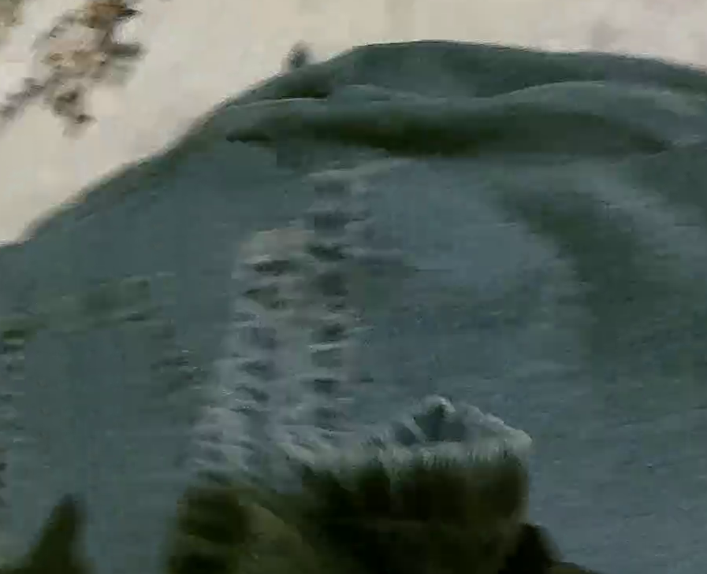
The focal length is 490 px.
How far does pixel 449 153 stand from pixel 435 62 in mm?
55

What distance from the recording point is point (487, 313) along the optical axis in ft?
0.536

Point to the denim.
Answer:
[627, 338]

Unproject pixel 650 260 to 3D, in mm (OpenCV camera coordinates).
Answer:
(102, -13, 147)

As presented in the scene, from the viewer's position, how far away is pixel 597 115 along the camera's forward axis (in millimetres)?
171

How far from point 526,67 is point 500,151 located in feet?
0.161

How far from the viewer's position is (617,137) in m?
0.168

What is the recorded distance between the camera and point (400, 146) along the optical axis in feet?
0.656

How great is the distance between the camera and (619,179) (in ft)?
0.540

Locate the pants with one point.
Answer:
(438,456)

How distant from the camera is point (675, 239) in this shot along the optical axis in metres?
0.148

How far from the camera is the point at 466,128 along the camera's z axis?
18.9 cm

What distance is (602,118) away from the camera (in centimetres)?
17.0

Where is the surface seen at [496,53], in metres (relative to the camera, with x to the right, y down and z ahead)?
(0.063, -0.110, 0.201)
